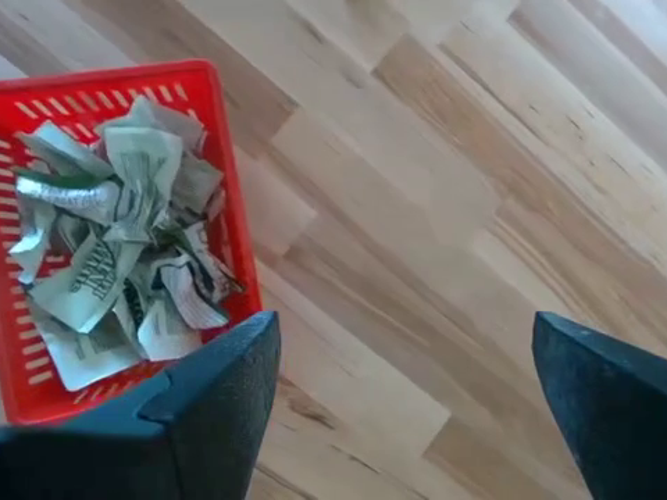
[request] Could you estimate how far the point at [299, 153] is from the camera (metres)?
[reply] 0.278 m
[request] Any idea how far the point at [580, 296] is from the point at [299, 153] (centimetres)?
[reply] 20.7 cm
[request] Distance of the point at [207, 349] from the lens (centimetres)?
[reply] 8.6 cm
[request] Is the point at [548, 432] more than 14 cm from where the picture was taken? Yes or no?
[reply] Yes
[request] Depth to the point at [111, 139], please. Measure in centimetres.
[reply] 21.0 cm
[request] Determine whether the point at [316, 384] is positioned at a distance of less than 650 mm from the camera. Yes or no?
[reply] Yes
